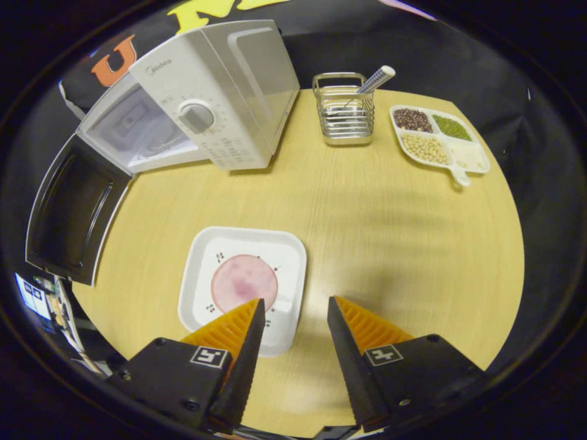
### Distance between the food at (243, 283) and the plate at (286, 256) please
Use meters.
0.060 meters.

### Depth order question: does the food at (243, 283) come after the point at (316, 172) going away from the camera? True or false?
False.

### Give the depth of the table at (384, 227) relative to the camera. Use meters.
0.202 meters.

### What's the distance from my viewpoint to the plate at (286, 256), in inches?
8.3 inches.

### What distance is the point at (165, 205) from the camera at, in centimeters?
30.9 centimeters.

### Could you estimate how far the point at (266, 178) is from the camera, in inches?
10.7 inches.

